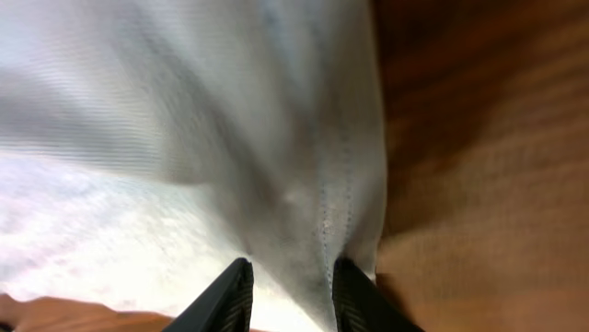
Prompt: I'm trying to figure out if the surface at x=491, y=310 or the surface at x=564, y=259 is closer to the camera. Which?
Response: the surface at x=564, y=259

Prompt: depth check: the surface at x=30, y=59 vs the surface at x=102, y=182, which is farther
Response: the surface at x=102, y=182

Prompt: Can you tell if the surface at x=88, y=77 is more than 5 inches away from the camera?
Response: no

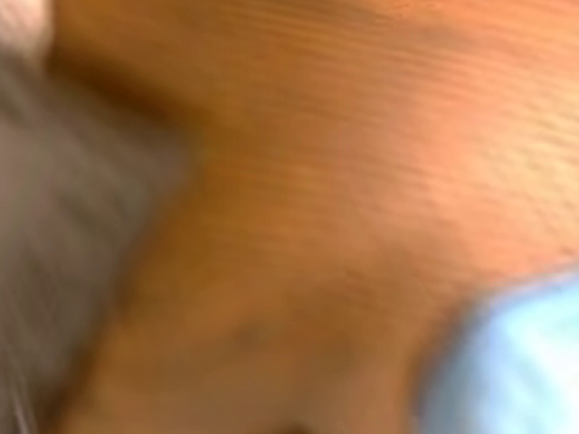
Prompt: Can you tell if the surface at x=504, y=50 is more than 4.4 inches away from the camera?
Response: yes

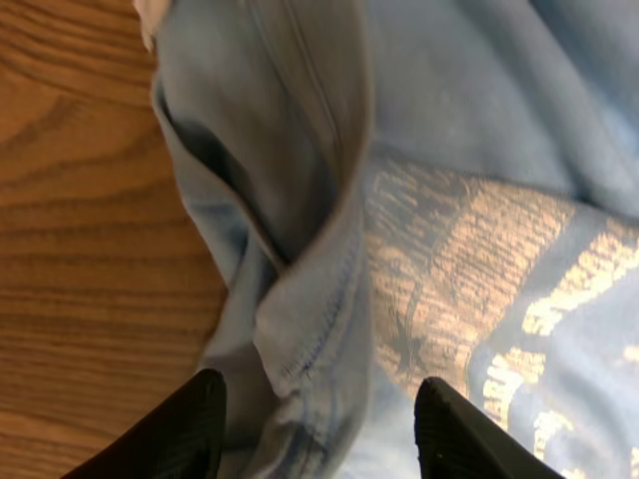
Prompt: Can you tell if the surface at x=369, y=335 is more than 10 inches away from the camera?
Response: no

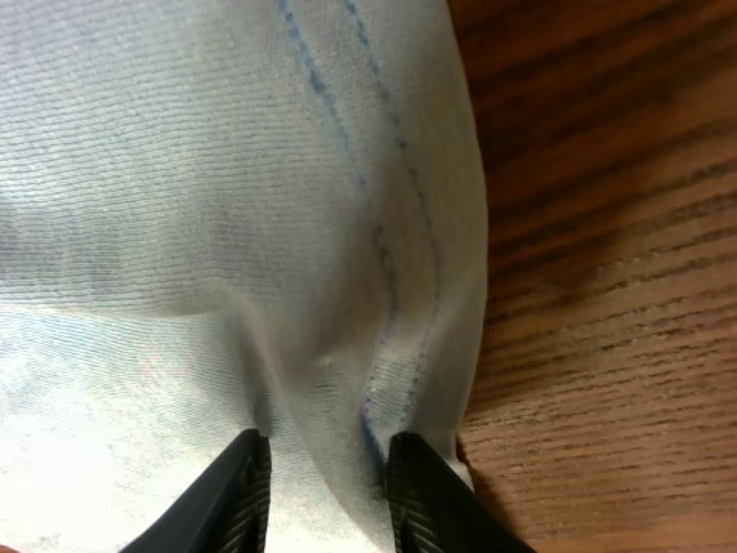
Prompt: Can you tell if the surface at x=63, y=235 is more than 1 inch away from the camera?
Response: yes

